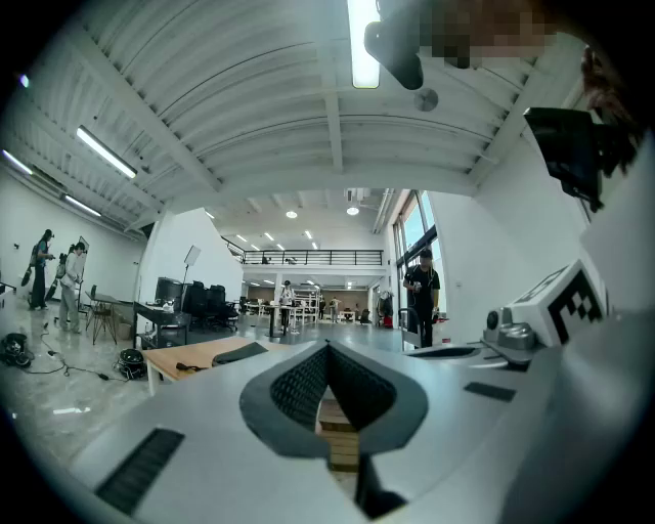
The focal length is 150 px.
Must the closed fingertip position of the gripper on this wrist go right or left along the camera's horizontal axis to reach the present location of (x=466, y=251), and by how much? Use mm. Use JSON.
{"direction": "right", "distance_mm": 2182}

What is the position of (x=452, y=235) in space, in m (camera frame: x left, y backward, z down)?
(-2.249, -2.261, -0.508)

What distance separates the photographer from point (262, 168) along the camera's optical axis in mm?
1881

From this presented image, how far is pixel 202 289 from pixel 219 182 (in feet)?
8.91

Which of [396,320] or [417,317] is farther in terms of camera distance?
[396,320]

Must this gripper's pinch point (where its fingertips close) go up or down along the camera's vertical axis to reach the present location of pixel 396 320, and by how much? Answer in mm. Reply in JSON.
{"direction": "down", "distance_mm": 2089}

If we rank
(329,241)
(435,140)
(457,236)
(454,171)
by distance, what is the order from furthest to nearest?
(329,241), (457,236), (454,171), (435,140)

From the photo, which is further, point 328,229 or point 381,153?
point 328,229

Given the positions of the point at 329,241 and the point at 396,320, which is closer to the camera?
the point at 396,320

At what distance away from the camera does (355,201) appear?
6346 mm

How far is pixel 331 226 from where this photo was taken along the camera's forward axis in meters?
7.32

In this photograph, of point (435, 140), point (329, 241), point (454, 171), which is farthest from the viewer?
point (329, 241)

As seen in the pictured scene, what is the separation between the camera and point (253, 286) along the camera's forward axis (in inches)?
309.10

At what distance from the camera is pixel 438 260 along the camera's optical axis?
321.1 centimetres

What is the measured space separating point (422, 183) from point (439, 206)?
1406 mm

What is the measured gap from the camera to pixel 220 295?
3.70 metres

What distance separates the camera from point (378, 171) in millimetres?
1746

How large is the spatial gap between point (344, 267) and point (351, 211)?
2.51 metres

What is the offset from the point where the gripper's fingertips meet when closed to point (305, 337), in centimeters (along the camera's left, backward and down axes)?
(56.1, -379.5, 191.1)

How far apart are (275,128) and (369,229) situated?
6.43m

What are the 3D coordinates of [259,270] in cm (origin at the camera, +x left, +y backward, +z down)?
(312.3, -689.2, 29.4)

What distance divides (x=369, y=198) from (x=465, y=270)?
5.12m

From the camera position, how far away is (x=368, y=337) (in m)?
3.99

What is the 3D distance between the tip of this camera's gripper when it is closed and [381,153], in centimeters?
216.2

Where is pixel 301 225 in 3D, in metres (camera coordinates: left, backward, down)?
(1.224, -7.456, -1.928)

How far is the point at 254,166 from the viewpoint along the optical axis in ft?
6.01

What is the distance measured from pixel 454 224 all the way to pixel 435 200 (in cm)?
89.3
